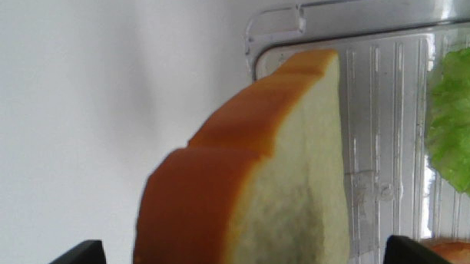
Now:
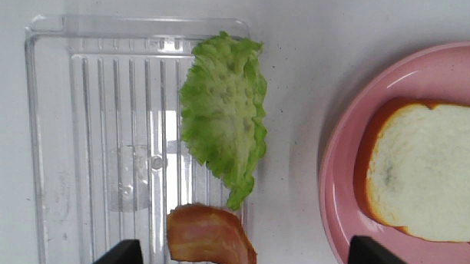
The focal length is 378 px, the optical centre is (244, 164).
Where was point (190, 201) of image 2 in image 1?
[430, 235]
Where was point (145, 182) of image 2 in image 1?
[368, 218]
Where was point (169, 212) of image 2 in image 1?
hidden
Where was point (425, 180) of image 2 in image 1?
out of view
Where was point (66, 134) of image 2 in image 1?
hidden
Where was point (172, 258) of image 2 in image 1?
out of view
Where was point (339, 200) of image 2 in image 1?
out of view
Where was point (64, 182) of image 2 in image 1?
hidden
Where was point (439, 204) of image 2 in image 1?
out of view
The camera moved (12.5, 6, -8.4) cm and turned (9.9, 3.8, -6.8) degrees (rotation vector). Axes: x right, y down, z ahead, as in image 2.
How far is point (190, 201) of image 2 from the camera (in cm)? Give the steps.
Match in image 1: (430, 235)
Lens distortion: small
With the camera's turn undone = (430, 235) rotated by (-9.9, -3.8, 6.8) degrees = (395, 323)
Parallax in x = 395 − 190 = 205 px
Pixels from centre = 395 − 244 = 151 px
Depth = (focal length × move right − pixels from centre × move ahead) / parallax = (378 × 12.5 − 151 × (-8.4)) / 205 = (4725 − (-1268.4)) / 205 = 5993.4 / 205 = 29.2 cm
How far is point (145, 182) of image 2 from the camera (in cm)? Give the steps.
Match in image 1: (368, 218)
Lens distortion: small
With the camera's turn undone = (368, 218) rotated by (-9.9, -3.8, 6.8) degrees = (334, 299)
Parallax in x = 334 − 145 = 189 px
Pixels from centre = 334 − 244 = 90 px
Depth = (focal length × move right − pixels from centre × move ahead) / parallax = (378 × 12.5 − 90 × (-8.4)) / 189 = (4725 − (-756)) / 189 = 5481 / 189 = 29.0 cm
